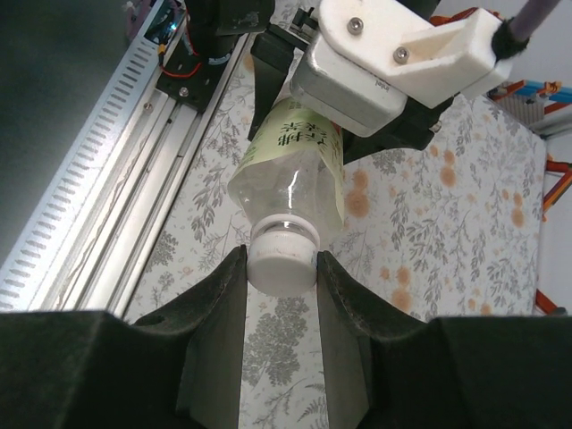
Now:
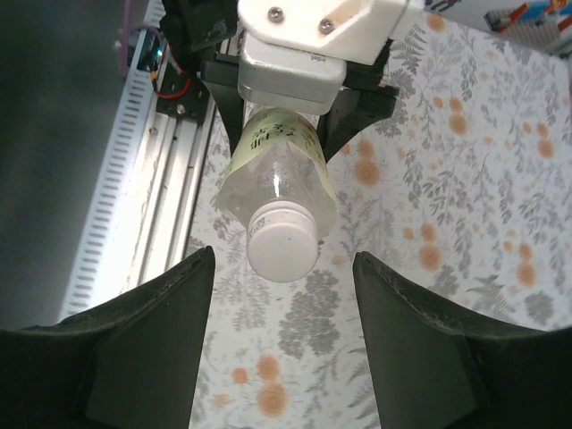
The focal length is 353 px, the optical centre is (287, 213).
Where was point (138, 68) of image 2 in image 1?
[146, 37]
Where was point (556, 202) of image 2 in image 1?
[518, 270]
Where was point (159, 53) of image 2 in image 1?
[173, 27]
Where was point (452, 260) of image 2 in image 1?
[420, 308]
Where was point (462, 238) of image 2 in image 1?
[433, 288]
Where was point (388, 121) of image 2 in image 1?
[386, 157]
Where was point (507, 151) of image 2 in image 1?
[485, 212]
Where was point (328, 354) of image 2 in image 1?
[284, 385]
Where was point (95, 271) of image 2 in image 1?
[43, 247]
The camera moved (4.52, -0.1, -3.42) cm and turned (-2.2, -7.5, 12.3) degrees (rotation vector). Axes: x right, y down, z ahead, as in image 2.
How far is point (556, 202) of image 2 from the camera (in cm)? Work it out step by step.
In image 1: (518, 270)
Lens distortion: small
Without the rotation = (518, 270) rotated by (2.2, 7.5, -12.3) degrees = (596, 201)
Shift in x = 596 - 556 = 40 px
Pixels from centre = 596 - 287 = 309 px
Depth = (focal length · move right - pixels from centre · move ahead) / shift = (353 · 4.52 - 309 · (-3.42)) / 40 = (1595.56 - (-1056.78)) / 40 = 2652.34 / 40 = 66.3 cm
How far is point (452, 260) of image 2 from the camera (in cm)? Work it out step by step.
In image 1: (420, 308)
Lens distortion: small
Without the rotation = (420, 308) rotated by (2.2, 7.5, -12.3) degrees = (491, 262)
Shift in x = 491 - 452 = 39 px
Pixels from centre = 491 - 287 = 204 px
Depth = (focal length · move right - pixels from centre · move ahead) / shift = (353 · 4.52 - 204 · (-3.42)) / 39 = (1595.56 - (-697.68)) / 39 = 2293.24 / 39 = 58.8 cm
